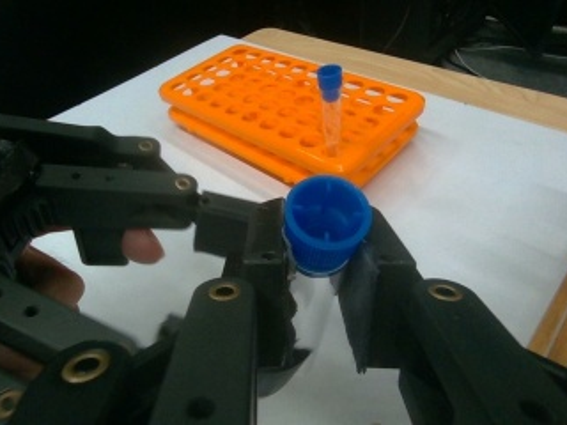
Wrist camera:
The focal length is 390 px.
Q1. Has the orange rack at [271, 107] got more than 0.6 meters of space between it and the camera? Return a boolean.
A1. false

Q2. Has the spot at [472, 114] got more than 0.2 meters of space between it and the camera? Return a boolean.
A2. true

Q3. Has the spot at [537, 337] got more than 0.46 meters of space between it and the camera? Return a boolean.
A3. false

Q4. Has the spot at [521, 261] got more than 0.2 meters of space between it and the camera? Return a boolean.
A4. true

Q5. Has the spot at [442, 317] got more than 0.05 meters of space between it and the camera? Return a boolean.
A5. true

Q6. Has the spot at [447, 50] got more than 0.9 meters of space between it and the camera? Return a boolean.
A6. true

